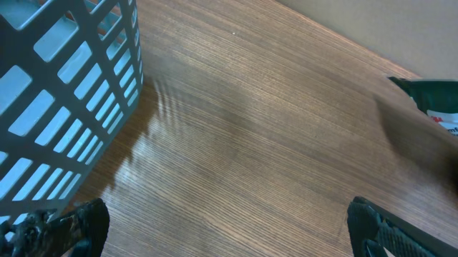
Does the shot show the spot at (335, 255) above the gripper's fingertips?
no

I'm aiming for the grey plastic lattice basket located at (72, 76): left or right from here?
left

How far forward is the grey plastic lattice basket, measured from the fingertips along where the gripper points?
7.3 cm

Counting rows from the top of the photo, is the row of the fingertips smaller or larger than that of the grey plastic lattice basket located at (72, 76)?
larger

